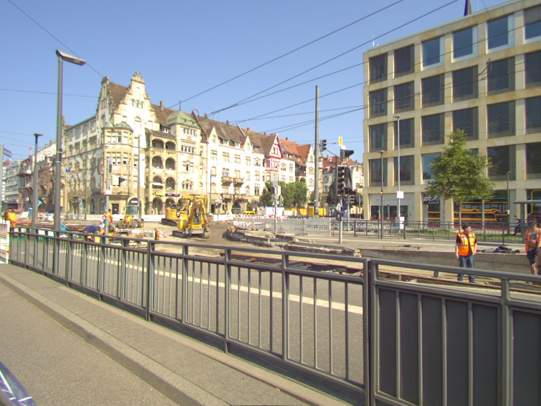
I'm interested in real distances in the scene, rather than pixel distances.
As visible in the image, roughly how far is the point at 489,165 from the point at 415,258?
16.3m

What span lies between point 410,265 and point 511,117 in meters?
24.3

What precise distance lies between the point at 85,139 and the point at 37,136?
185 feet

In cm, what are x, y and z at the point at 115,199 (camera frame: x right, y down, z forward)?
(-2629, -57, 5663)

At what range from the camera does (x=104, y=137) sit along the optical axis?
5612 centimetres

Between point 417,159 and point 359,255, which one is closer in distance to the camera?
point 359,255

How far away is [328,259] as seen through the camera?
14.9m

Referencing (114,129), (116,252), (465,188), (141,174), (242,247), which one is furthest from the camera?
(141,174)

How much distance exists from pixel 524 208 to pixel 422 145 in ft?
39.1

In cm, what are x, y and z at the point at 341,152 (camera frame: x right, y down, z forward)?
(341, -238, 1637)

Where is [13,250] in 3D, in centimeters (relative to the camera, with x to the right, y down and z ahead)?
(-660, 117, 853)

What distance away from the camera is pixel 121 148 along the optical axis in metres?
56.2

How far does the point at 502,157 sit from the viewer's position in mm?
29551

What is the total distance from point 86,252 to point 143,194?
50762 millimetres

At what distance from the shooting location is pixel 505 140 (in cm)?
2917

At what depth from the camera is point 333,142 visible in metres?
17.4

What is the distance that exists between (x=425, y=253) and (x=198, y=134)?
60.0 metres

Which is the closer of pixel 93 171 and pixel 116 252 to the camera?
pixel 116 252

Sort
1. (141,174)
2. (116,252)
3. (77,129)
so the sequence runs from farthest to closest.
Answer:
1. (77,129)
2. (141,174)
3. (116,252)

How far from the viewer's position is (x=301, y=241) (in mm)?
17662

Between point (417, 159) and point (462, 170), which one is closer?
point (462, 170)

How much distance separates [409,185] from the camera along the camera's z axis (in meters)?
34.3

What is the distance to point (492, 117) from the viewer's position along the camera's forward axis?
30.0m
